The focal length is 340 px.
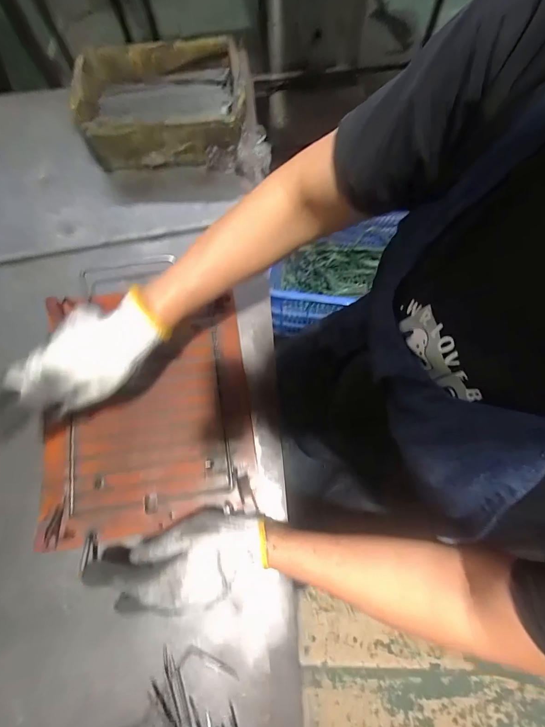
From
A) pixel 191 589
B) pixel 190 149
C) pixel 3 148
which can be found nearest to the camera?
pixel 191 589

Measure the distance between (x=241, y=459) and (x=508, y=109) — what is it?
0.373 meters

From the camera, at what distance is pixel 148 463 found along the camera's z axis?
397mm

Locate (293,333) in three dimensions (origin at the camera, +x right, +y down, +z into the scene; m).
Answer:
(0.073, -0.104, 1.163)

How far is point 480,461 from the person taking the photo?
21.7 centimetres

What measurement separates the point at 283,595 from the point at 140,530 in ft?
0.578

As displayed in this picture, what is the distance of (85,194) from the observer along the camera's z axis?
51.7cm

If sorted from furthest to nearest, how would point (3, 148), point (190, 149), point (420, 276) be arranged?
point (3, 148), point (190, 149), point (420, 276)

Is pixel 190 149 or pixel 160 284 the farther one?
pixel 190 149

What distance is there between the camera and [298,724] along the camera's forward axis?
335 millimetres

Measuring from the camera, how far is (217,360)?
433mm

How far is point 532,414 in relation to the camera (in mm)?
192

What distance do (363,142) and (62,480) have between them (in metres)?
0.450

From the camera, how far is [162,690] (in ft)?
1.101

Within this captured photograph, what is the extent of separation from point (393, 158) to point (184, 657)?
495 mm

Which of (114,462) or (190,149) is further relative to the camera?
(190,149)

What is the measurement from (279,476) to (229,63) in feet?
2.114

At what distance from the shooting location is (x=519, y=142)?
0.183 metres

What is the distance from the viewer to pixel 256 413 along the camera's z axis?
42.8 centimetres

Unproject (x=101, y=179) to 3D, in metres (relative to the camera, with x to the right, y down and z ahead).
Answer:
(-0.271, -0.292, 0.534)

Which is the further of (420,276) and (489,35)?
(420,276)

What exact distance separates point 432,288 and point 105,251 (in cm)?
45.1

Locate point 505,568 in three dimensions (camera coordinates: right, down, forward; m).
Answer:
(0.167, 0.147, 0.240)
